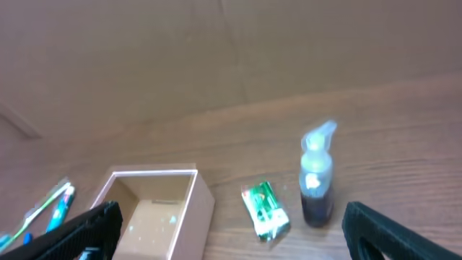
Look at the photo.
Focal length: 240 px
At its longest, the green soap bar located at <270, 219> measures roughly 9.4 centimetres.
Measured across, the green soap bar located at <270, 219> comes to 5.2 centimetres.
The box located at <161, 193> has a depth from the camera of 48.4 centimetres.
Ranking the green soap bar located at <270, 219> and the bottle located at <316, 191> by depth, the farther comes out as the green soap bar.
